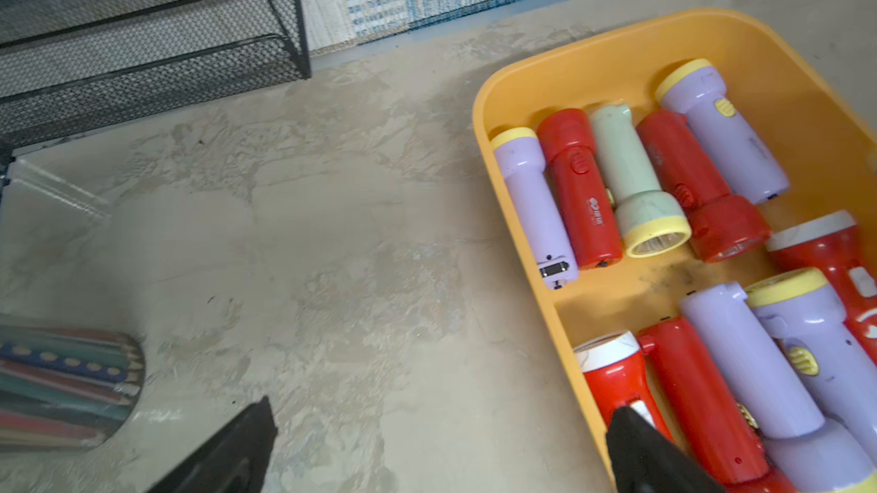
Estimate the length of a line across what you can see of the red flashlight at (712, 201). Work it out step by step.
True size ≈ 12.0 cm
Edges: (667, 111), (739, 253)
Apparent size = sqrt((739 - 667)^2 + (253 - 111)^2) = 159 px
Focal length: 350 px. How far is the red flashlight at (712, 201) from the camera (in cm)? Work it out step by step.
Depth = focal length * true size / apparent size = 350 * 12.0 / 159 = 26.4 cm
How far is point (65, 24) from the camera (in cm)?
31.7
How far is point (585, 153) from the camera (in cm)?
27.8
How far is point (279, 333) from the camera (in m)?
0.28
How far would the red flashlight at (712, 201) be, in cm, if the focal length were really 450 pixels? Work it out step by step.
Depth = focal length * true size / apparent size = 450 * 12.0 / 159 = 34.0 cm
